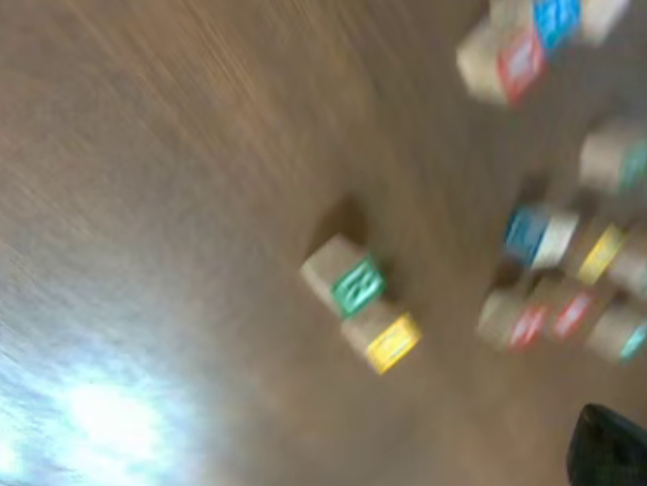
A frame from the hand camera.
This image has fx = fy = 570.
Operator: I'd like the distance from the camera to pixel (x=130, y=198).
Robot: 268 millimeters
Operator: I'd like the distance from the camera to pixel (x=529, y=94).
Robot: 384 millimeters
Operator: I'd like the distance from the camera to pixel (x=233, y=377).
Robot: 350 millimeters
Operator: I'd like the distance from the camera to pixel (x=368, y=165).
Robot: 337 millimeters
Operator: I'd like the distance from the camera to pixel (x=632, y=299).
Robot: 576 millimeters
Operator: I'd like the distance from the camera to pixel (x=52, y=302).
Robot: 267 millimeters
